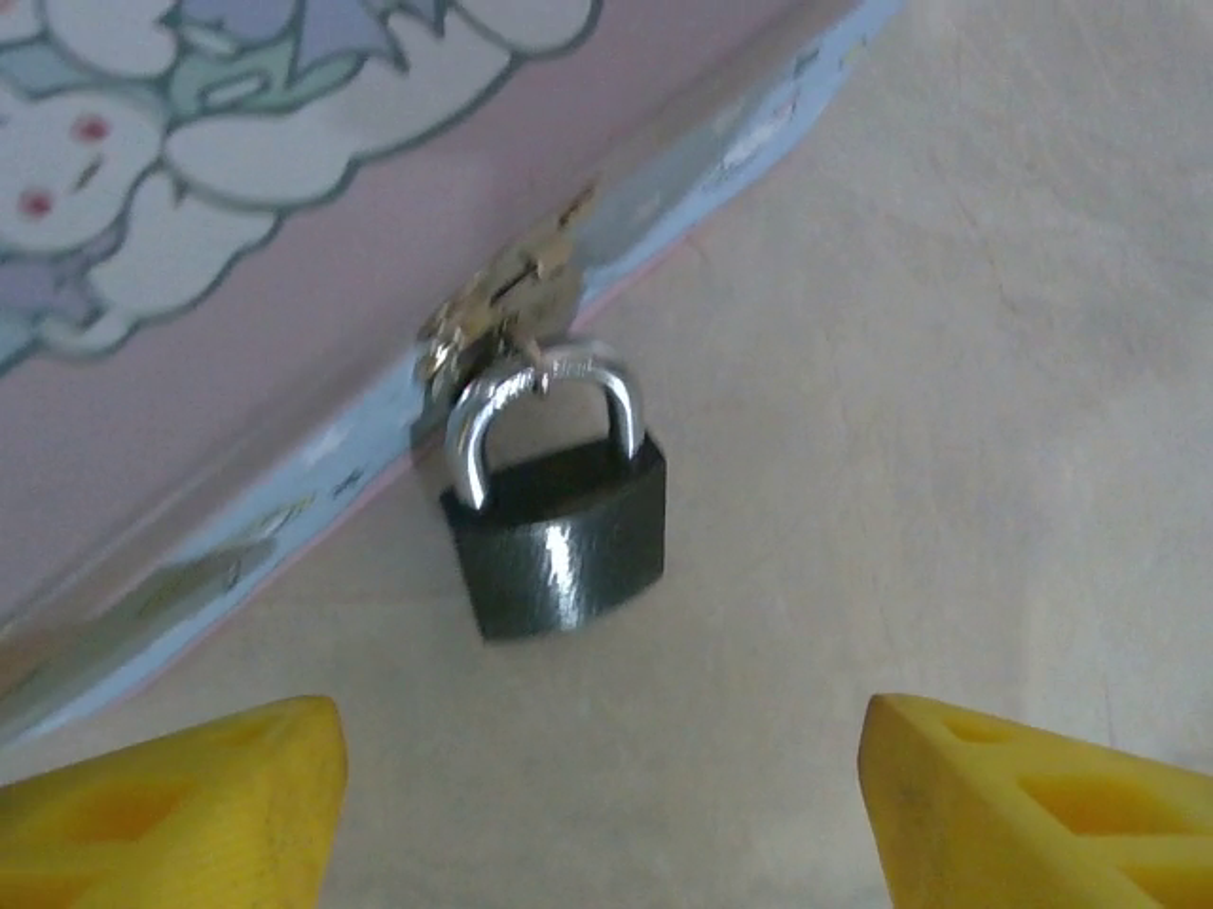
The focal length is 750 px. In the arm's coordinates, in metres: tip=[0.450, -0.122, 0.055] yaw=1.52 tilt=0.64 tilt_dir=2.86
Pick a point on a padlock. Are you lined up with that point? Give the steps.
Padlock: at (558, 534)
Where the gripper would land if lowered straight down: (568, 699)
Offset right in the picture ≈ -0.004 m
Offset up in the picture ≈ 0.026 m
Picture right, in the arm's axes = (cos(yaw), sin(yaw)) = (cos(1.52), sin(1.52)) = (0.051, 0.999)
Picture up, in the arm's axes = (-sin(yaw), cos(yaw)) = (-0.999, 0.051)
Move = offset right × picture right + offset up × picture up = -0.004 × (0.051, 0.999) + 0.026 × (-0.999, 0.051) = (-0.026, -0.003) m
Goal = tip + move = (0.450, -0.122) + (-0.026, -0.003) = (0.424, -0.125) m
Length of the move = √((-0.026)² + (-0.003)²) = 0.026 m
Lined up (within 0.02 m)? 0.026 ≥ 0.02, so no
